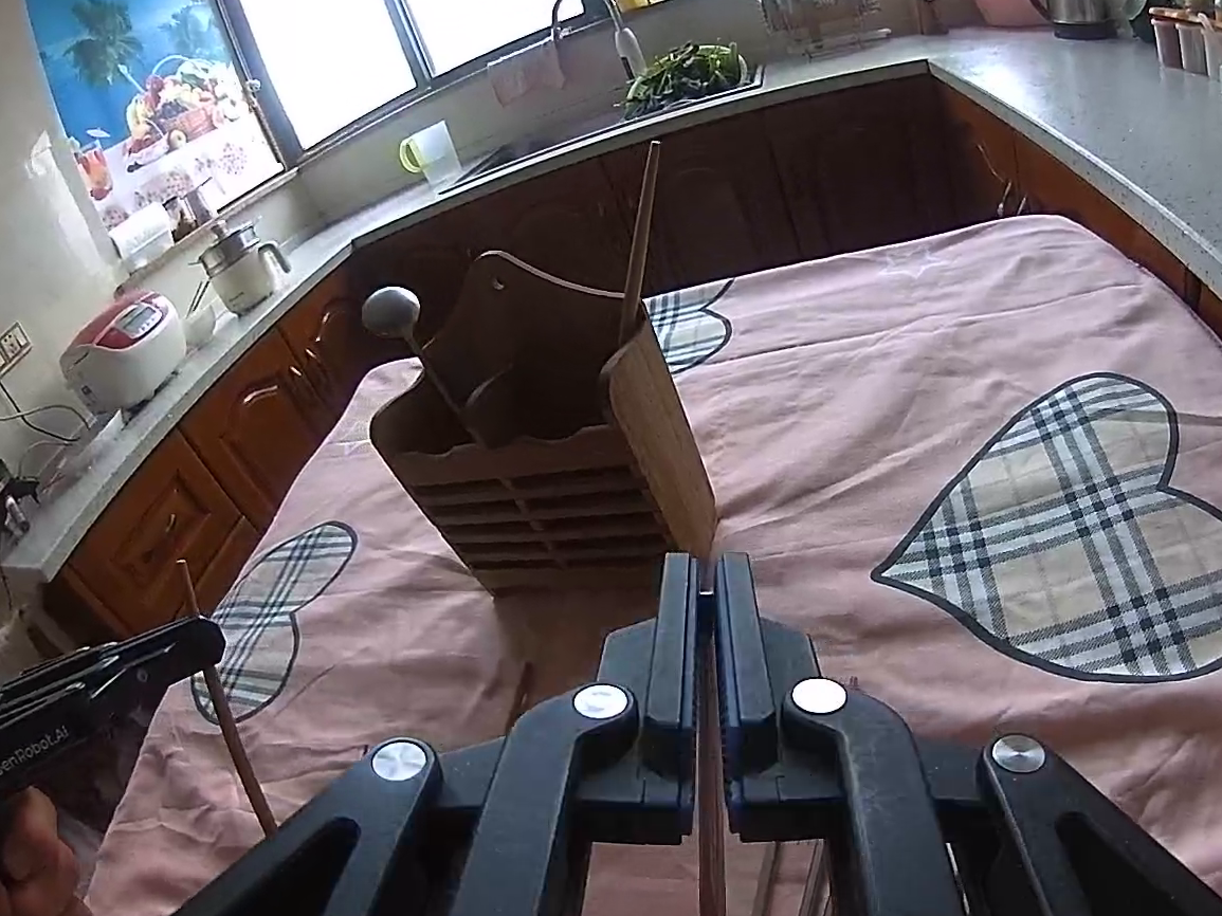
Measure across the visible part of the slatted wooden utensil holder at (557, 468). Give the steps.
True size ~ 18.2 cm
Edges: (469, 272), (591, 587)
Size in pixels = sqrt((591 - 469)**2 + (587 - 272)**2) = 338 px
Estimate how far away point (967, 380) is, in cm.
40.0
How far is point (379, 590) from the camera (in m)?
0.41
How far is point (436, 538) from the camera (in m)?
0.44
